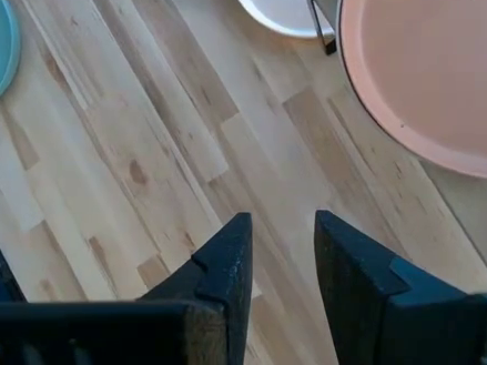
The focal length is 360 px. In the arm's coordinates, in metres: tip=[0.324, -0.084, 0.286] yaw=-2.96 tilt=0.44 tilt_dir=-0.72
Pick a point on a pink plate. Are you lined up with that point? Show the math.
Pink plate: pixel (466, 67)
Where the gripper would land: (336, 178)
Gap right in the picture ~ 0.087 m
Gap up in the picture ~ 0.080 m
Picture right, in the arm's axes = (cos(yaw), sin(yaw)) = (cos(-2.96), sin(-2.96)) = (-0.984, -0.181)
Picture up, in the arm's axes = (-sin(yaw), cos(yaw)) = (0.181, -0.984)
Move = gap right * picture right + gap up * picture up = 0.087 * (-0.984, -0.181) + 0.080 * (0.181, -0.984) = (-0.071, -0.094) m
Goal = tip + move = (0.324, -0.084) + (-0.071, -0.094) = (0.253, -0.178) m
Length of the move = sqrt((-0.071)**2 + (-0.094)**2) = 0.118 m
Lined up (within 0.02 m)? 0.118 >= 0.02, so no
